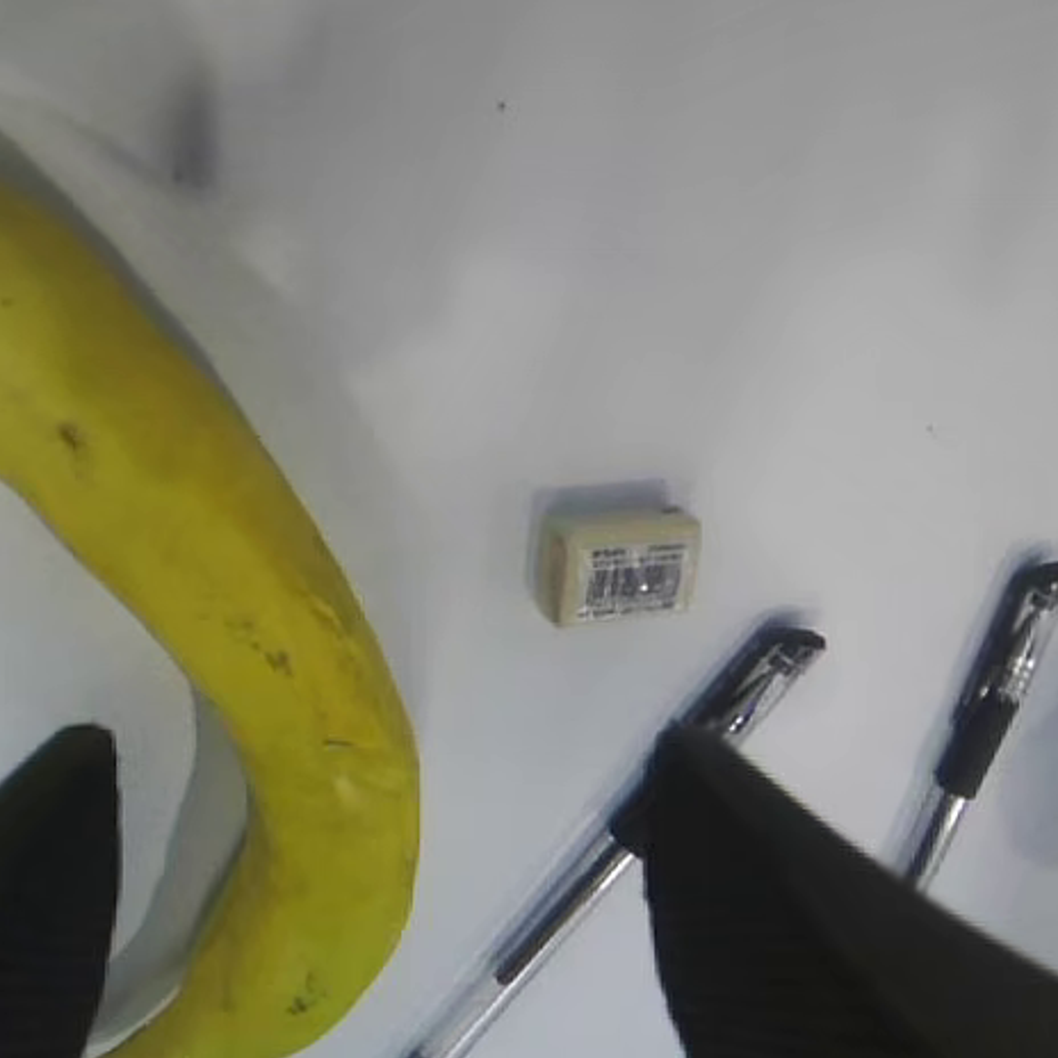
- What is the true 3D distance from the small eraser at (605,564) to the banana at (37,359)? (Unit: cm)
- 12.2 cm
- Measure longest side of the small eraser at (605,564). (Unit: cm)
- 3.3 cm
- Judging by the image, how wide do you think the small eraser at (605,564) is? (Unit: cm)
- 2.1 cm
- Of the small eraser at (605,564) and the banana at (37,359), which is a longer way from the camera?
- the small eraser
